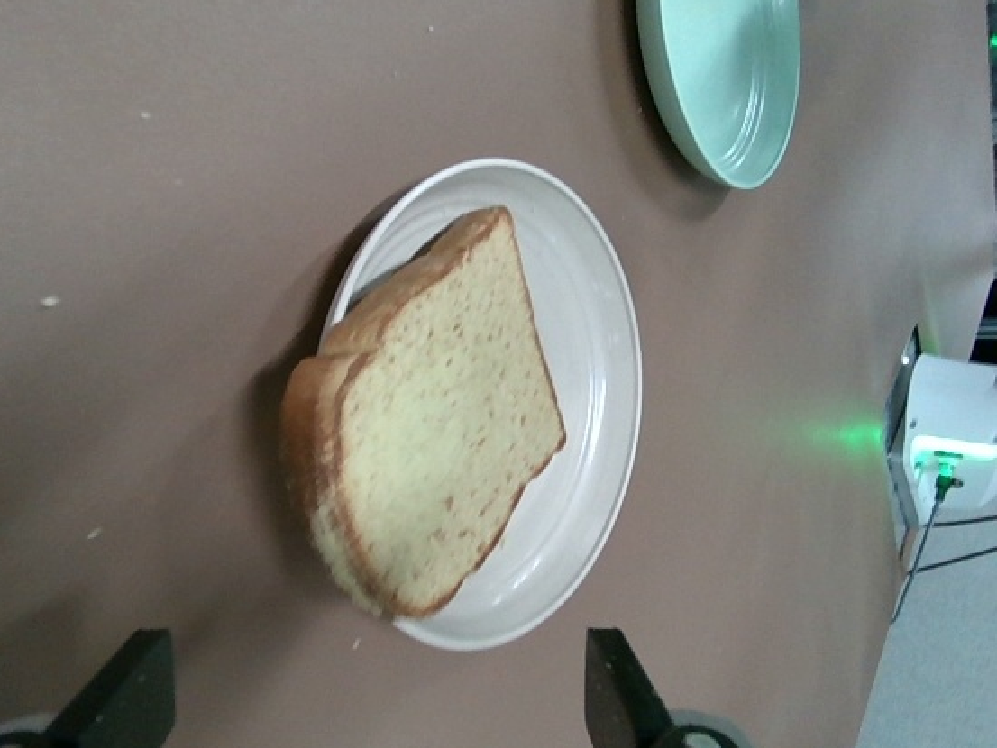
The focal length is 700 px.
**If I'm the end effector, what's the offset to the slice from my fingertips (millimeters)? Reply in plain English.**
I can touch the slice with my fingertips by moving 9 mm to the right, 41 mm up and 79 mm forward.

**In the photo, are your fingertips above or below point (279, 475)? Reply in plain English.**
In the photo, the fingertips are below point (279, 475).

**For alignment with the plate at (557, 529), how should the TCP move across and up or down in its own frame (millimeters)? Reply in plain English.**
To center the plate at (557, 529) on the tool axis, the gripper moves 74 mm to the right and 26 mm down.

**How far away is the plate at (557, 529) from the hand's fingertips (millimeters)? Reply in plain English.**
The straight-line distance between the gripper tips and the plate at (557, 529) is 191 mm.

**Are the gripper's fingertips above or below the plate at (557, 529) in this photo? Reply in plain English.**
The gripper's fingertips appear below the plate at (557, 529) in the photo.

